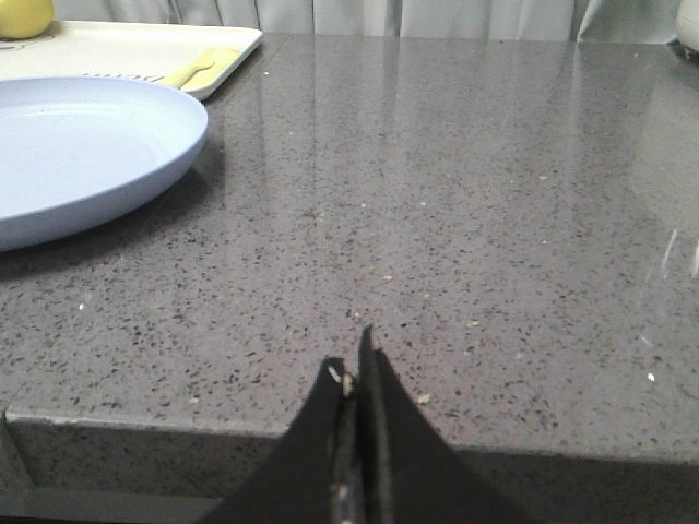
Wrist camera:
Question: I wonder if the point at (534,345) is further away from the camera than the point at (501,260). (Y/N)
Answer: N

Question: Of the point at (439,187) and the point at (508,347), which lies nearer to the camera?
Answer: The closer one is the point at (508,347).

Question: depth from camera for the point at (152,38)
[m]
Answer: 0.634 meters or so.

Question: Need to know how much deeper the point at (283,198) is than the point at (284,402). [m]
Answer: Around 0.127 meters, I think.

